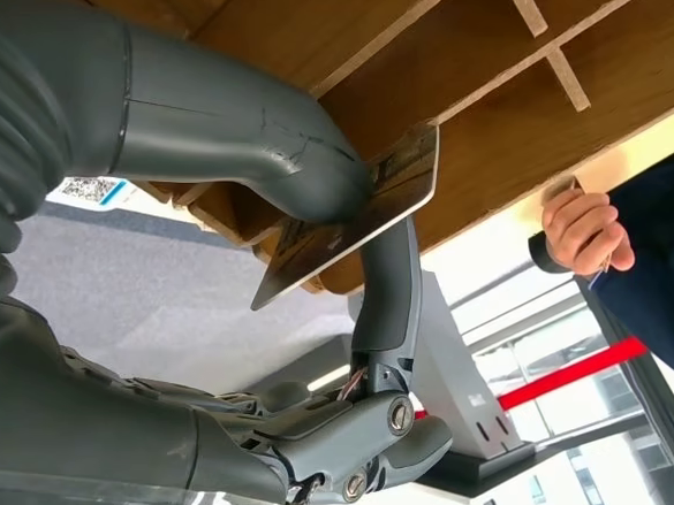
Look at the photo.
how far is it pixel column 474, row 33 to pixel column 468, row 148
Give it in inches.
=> 1.3
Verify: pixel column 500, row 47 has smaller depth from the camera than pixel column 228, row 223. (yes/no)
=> yes
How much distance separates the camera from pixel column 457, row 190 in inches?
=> 5.5
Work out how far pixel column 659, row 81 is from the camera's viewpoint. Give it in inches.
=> 4.4
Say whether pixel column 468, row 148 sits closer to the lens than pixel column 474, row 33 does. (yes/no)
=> no
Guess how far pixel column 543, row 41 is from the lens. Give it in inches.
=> 4.2
